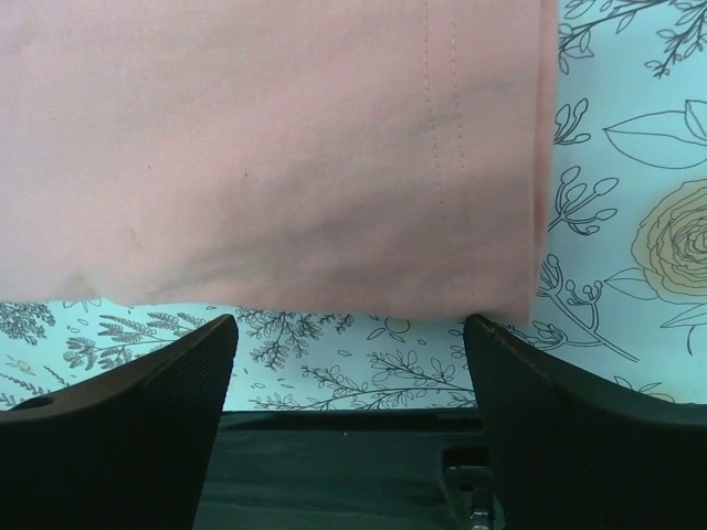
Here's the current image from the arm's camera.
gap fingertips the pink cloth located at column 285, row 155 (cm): 6.0
